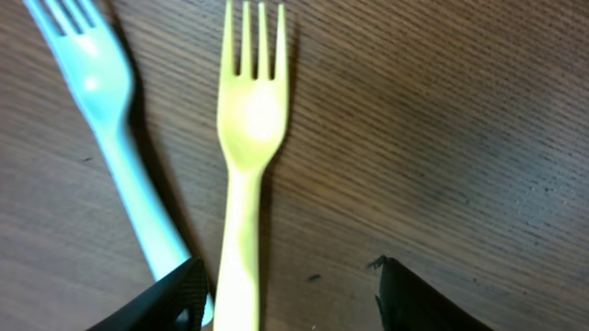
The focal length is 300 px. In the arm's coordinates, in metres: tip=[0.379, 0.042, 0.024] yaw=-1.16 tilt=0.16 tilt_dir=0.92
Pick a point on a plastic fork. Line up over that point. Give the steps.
Plastic fork: at (252, 116)
Where the gripper would land: (299, 218)
Error right in the image: about -0.018 m
Error up in the image: about 0.045 m
Image right, in the arm's axes = (cos(yaw), sin(yaw)) = (cos(-1.16), sin(-1.16)) = (0.399, -0.917)
Image up, in the arm's axes = (-sin(yaw), cos(yaw)) = (0.917, 0.399)
Move = error right * image right + error up * image up = -0.018 * (0.399, -0.917) + 0.045 * (0.917, 0.399) = (0.034, 0.034) m
Target = tip + move = (0.379, 0.042) + (0.034, 0.034) = (0.413, 0.076) m
Length of the move = sqrt(0.034^2 + 0.034^2) = 0.048 m
Already lined up (within 0.02 m)? 0.048 >= 0.02, so no
